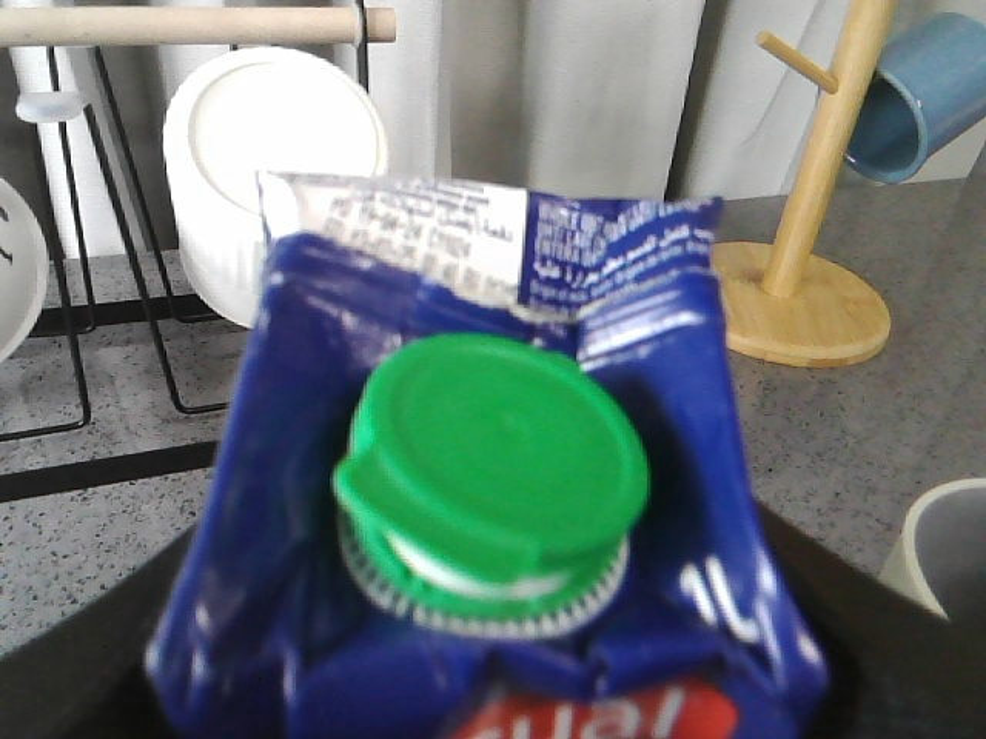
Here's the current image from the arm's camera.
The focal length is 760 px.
the green cap grip opening = 2.8cm
